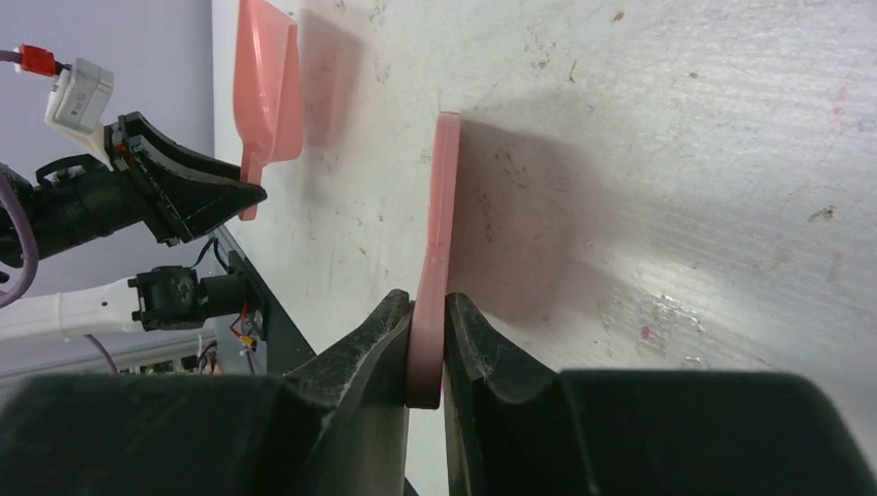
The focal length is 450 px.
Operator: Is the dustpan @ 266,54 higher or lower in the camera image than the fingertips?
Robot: higher
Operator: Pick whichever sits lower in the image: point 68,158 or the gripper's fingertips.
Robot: the gripper's fingertips
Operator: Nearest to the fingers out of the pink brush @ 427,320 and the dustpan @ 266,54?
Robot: the pink brush
